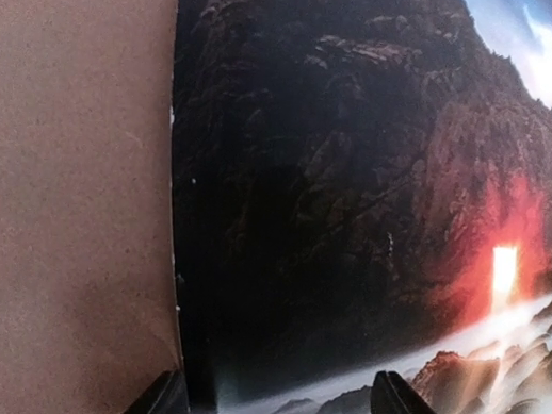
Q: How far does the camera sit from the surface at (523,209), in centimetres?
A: Around 14.9 cm.
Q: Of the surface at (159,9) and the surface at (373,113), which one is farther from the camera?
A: It's the surface at (373,113).
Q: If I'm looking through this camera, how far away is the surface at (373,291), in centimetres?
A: The depth is 11.7 cm.
